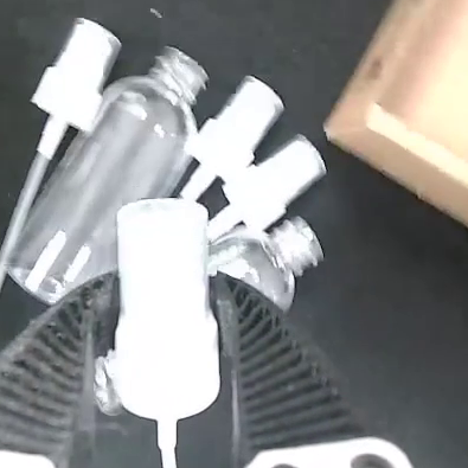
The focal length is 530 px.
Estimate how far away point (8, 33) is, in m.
0.238
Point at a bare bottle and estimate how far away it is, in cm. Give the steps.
Position in the image: (133, 158)
Edge pixels: (40, 298), (190, 59)
Span in the image = √((190 - 40)² + (298 - 59)²) = 282 px
Actual span ≈ 12.5 cm
Depth = focal length × actual span / span in the image = 530 × 12.5 / 282 = 23.5 cm
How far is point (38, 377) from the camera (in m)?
0.096
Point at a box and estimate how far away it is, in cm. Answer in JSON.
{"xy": [456, 104], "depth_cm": 24.5}
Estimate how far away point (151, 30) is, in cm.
24.0
